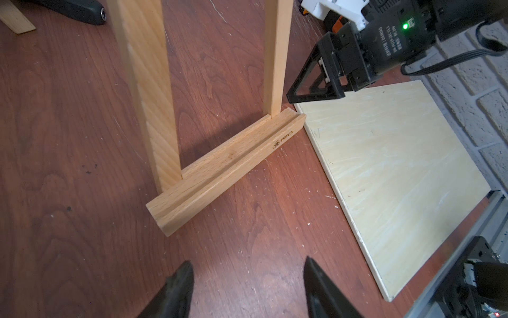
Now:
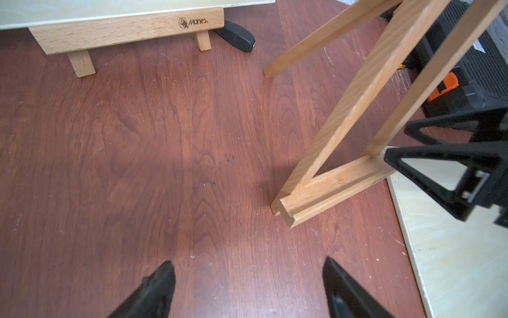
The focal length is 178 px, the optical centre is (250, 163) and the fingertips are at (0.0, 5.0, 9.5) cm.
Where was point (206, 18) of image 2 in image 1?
out of view
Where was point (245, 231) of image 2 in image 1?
[130, 254]
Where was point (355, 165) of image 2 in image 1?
[252, 131]
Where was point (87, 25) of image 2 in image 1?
out of view
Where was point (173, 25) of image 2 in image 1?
out of view
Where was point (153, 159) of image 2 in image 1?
out of view
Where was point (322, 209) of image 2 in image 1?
[207, 197]
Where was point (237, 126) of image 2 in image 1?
[96, 124]
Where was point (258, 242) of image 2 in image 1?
[151, 261]
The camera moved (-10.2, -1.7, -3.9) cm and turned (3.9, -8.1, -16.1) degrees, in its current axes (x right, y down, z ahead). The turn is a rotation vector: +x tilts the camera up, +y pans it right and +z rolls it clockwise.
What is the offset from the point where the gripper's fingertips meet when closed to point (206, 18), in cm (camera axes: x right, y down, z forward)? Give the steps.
Match in image 1: out of view, so can't triangulate
Depth ~ 23.0 cm
Right of the camera ~ -5.7 cm
Down from the camera ~ -17.7 cm
Offset = (right, down, depth) - fingertips = (-5.7, -17.7, 23.0) - (0.0, 5.0, 9.5) = (-5.7, -22.7, 13.5) cm
Is that point where the fingertips would close? no
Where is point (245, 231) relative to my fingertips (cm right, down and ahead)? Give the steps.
Match in image 1: (130, 254)
Lens distortion: small
With the camera's turn undone = (130, 254) rotated by (-3.9, 8.1, 16.1) degrees = (140, 229)
Shift in x = 140 - 245 = -105 px
Pixels from centre = 140 - 250 = -110 px
Depth = (focal length * move right - pixels from centre * move ahead) / shift = (178 * (-10.2) - (-110) * (-3.9)) / (-105) = (-1815.6 - 429) / (-105) = -2244.6 / (-105) = 21.4 cm
Right of the camera ~ -0.5 cm
Down from the camera ~ 7.6 cm
Offset = (right, down, depth) - fingertips = (-0.5, 7.6, 21.4) - (0.0, 5.0, 9.5) = (-0.5, 2.6, 11.9) cm
Is that point where the fingertips would close? no
